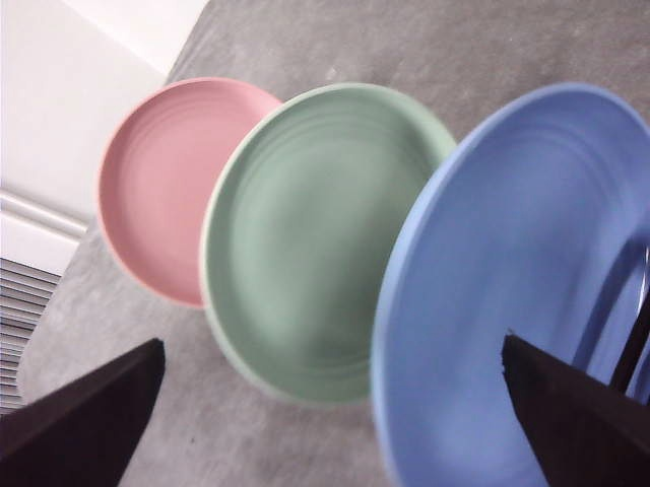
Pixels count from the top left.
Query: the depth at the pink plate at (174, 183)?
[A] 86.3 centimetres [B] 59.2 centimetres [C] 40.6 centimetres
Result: C
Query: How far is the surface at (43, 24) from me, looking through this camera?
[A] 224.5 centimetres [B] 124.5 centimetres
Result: B
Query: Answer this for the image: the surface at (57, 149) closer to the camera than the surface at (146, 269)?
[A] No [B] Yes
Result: A
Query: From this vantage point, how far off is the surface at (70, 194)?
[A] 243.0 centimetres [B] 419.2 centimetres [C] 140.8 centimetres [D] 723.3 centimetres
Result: C
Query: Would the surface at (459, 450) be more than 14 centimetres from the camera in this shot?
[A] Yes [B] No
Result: A
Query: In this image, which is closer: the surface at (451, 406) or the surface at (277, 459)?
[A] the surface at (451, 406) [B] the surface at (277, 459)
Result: A
